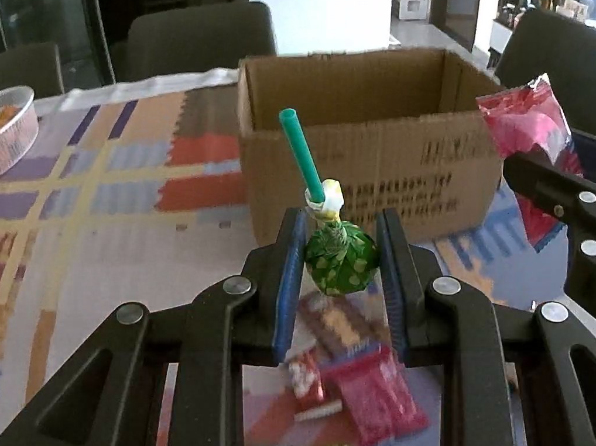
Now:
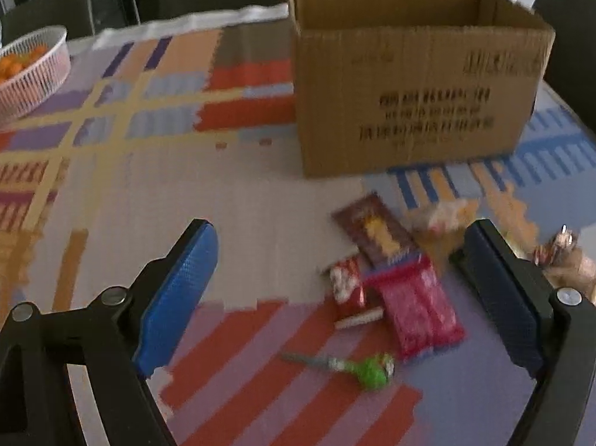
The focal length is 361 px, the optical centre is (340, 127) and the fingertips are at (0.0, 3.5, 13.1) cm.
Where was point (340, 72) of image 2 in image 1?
[289, 171]
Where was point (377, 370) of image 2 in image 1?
out of view
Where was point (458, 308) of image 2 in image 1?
[418, 397]
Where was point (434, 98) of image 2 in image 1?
[390, 189]
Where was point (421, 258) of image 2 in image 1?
[381, 348]
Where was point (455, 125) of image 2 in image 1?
[415, 211]
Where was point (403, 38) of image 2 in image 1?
[353, 136]
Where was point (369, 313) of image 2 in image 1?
[328, 406]
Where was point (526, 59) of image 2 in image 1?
[489, 141]
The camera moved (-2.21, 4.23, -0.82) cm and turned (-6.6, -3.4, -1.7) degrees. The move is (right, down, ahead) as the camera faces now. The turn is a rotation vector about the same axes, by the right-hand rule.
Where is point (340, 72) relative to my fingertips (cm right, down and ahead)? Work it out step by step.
In image 1: (289, 171)
Lens distortion: small
Without the rotation = (289, 171) rotated by (6.6, 3.4, 1.7) degrees = (310, 128)
Shift in y = 128 − 72 = 56 px
Pixels from centre = 128 − 127 = 1 px
Depth = (focal length × move down − pixels from centre × move ahead) ÷ shift = (361 × 4.23 − 1 × (-0.82)) ÷ 56 = (1527.03 − (-0.82)) ÷ 56 = 1527.85 ÷ 56 = 27.3 cm
Right of the camera = (x − centre x) × depth ÷ focal length = (340 − 340) × 27.3 ÷ 361 = 0.0 cm
Down from the camera = (y − centre y) × depth ÷ focal length = (72 − 127) × 27.3 ÷ 361 = -4.2 cm
Offset = (right, down, depth) − fingertips = (0.0, -4.2, 27.3) − (0.0, 3.5, 13.1) = (0.0, -7.7, 14.2) cm
Between the fingers? no
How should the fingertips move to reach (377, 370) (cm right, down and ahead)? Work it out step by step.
In image 1: out of view, so can't triangulate
Depth ≈ 18.6 cm
Right of the camera ≈ 2.3 cm
Down from the camera ≈ 15.1 cm
Offset = (right, down, depth) − fingertips = (2.3, 15.1, 18.6) − (0.0, 3.5, 13.1) = (2.3, 11.6, 5.5) cm
Between the fingers? no
